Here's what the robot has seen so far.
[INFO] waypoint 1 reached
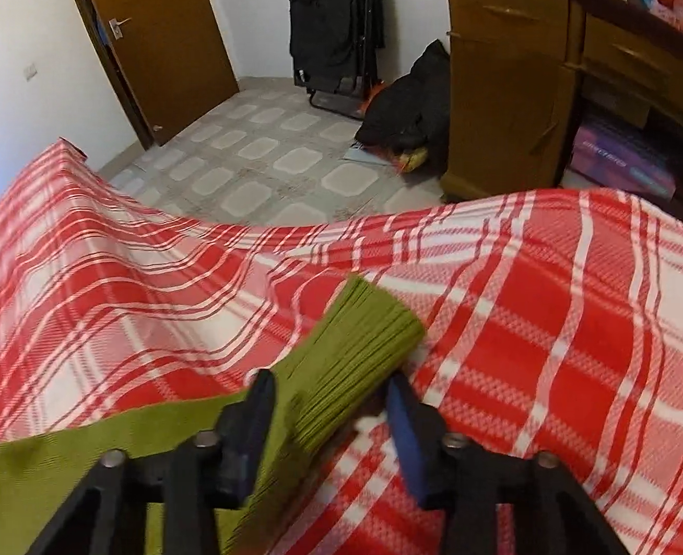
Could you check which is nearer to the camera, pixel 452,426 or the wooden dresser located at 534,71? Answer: pixel 452,426
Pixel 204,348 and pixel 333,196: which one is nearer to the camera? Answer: pixel 204,348
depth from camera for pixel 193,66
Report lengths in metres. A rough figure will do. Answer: 1.73
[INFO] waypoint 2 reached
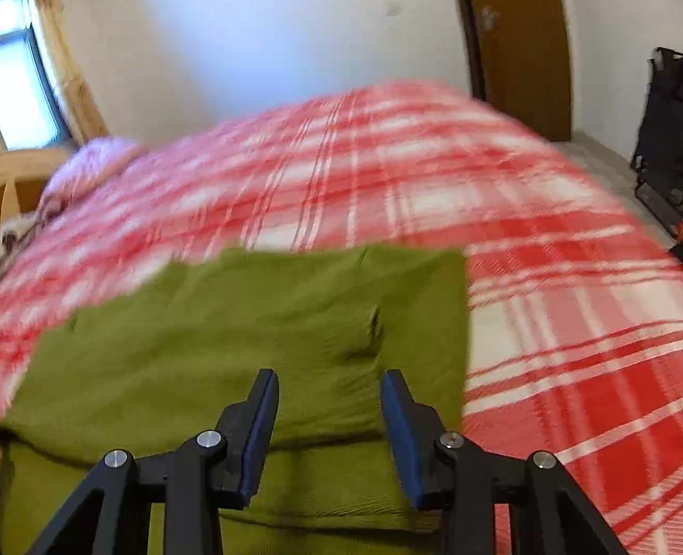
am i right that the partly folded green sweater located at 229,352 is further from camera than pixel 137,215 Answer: No
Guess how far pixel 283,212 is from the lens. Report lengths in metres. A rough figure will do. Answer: 0.35
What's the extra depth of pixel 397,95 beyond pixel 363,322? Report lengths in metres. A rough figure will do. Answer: 0.58
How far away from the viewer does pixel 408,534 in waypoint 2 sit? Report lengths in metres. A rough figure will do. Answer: 0.10
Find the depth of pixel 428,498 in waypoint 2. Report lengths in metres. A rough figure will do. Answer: 0.06
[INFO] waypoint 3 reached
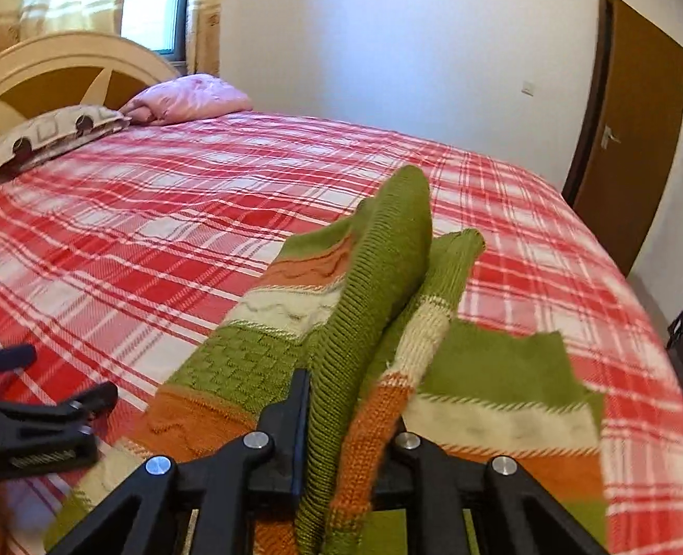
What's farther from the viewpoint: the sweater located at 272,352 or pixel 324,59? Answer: pixel 324,59
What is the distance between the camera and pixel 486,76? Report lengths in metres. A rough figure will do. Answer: 1.63
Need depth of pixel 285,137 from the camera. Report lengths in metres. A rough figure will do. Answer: 0.85
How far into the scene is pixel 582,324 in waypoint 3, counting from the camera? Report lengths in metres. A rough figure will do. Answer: 0.29
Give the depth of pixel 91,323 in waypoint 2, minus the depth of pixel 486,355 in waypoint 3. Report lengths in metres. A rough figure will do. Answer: 0.03
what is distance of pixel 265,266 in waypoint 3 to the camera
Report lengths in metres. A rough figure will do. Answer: 0.32
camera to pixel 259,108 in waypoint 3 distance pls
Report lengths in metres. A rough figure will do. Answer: 2.14
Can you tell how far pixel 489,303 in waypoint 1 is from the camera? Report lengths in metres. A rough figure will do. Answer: 0.13
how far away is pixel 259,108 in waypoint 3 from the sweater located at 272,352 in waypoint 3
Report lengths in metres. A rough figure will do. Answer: 2.46
